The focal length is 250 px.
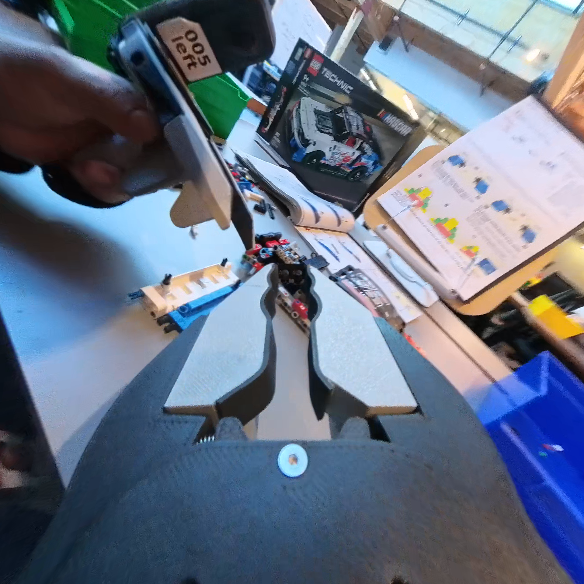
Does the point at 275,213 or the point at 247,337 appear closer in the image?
the point at 247,337

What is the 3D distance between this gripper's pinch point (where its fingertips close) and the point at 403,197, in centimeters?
49.9

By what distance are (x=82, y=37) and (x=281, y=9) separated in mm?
3070

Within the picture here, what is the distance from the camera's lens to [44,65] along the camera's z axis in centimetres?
13.9

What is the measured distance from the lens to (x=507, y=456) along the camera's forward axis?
27.2 cm

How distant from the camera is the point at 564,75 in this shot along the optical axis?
11.322 feet

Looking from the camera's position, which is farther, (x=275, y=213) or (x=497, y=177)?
(x=497, y=177)

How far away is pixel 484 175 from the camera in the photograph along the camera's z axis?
0.517m

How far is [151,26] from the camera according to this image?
6.83 inches

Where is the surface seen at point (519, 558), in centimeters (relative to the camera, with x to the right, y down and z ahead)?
(3.6, 4.2, 3.9)

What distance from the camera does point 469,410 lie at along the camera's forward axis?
64 mm

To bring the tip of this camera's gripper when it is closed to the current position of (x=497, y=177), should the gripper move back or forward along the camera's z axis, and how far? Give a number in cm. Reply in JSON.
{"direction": "forward", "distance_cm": 36.1}

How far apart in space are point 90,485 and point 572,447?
683 mm

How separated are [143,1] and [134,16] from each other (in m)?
0.615

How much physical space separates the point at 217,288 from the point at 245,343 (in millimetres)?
165

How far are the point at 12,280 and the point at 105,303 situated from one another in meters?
0.049

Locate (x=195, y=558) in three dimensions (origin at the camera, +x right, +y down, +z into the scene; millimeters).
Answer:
(-15, 42, 38)

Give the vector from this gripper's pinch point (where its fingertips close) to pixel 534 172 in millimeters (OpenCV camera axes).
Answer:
(507, -235, 359)

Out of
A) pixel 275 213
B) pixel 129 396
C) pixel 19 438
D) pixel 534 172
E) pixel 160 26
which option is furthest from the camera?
pixel 534 172

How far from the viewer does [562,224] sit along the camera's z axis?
482 millimetres

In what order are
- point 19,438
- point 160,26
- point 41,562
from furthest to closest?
point 160,26
point 19,438
point 41,562

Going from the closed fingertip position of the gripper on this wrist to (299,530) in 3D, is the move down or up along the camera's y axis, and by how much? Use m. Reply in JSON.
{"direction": "down", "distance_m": 0.054}

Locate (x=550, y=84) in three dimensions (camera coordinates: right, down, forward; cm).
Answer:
(392.2, -315.9, 372.3)

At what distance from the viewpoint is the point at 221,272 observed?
0.834 ft

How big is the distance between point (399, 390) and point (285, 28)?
11.775 ft

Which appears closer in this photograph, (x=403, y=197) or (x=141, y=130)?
(x=141, y=130)

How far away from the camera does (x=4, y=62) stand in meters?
0.136
